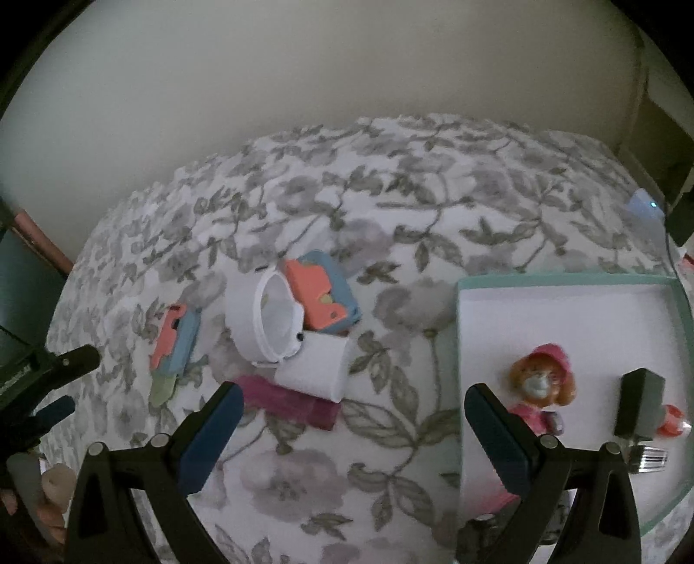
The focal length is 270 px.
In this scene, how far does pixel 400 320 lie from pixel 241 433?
151 mm

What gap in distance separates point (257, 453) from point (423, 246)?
216 millimetres

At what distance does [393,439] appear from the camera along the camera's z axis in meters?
0.160

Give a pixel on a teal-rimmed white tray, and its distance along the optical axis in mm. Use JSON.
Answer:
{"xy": [564, 280], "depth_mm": 157}

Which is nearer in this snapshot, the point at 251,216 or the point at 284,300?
the point at 284,300

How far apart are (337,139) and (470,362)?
0.346m

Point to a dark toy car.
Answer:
(490,538)

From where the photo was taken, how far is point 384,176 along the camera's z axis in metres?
0.272

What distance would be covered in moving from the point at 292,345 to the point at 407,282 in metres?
0.104

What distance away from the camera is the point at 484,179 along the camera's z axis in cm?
24.3

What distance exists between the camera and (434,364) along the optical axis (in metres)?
0.178

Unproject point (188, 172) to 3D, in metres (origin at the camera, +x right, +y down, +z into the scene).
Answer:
(-0.332, -0.271, 0.418)

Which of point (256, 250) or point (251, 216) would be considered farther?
point (251, 216)

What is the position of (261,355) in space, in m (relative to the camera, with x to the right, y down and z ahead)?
(-0.052, 0.029, 0.147)

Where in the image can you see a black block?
[640, 401]

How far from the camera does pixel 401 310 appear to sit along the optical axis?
0.660 ft

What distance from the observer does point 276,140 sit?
0.378 metres

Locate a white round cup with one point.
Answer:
[264,321]

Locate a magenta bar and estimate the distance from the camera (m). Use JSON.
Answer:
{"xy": [288, 401], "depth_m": 0.175}

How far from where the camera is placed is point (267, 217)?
0.274m

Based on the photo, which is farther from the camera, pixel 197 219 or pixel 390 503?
pixel 197 219

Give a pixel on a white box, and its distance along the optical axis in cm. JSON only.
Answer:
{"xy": [314, 369], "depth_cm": 16.5}

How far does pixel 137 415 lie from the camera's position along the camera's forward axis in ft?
0.651
